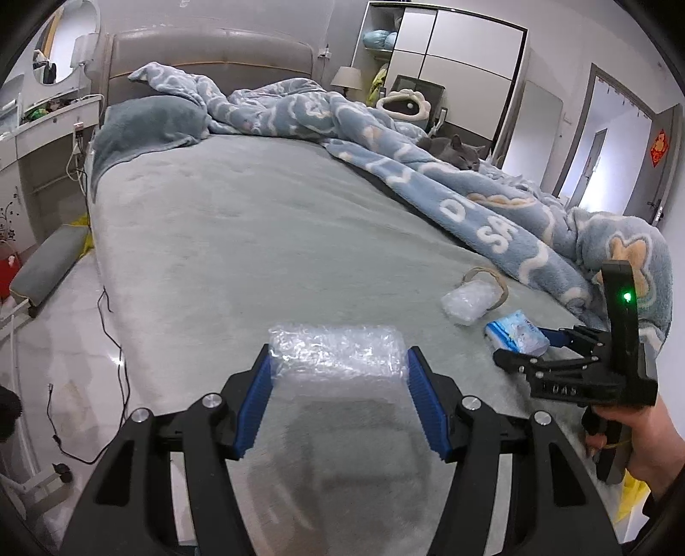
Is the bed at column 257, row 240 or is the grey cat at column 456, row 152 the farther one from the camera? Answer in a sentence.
The grey cat is the more distant one.
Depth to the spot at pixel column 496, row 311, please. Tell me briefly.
Estimated at 0.265 meters.
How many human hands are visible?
Just one
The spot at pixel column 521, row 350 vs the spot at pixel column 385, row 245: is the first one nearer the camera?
yep
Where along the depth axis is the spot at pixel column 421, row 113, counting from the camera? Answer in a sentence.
Its depth is about 1.541 meters.
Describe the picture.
A gripper holds a clear plastic-wrapped item over a grey-covered bed with a blue patterned blanket and a grey cat, while a hand at the right holds another black gripper device near a small blue-and-white packet.
